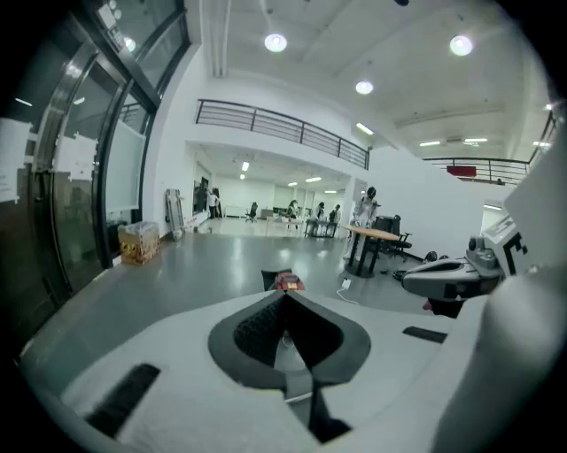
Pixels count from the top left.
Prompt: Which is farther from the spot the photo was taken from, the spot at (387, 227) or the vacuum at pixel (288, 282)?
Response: The spot at (387, 227) is the farther one.

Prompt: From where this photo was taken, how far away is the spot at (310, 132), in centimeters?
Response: Approximately 377.1 cm.

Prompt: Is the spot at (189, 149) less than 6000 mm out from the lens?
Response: yes

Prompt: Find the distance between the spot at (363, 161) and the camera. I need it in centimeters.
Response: I'd say 482.7 cm.

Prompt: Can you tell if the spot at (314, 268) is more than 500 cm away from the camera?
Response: no

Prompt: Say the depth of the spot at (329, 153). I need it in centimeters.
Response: About 410.3 cm.

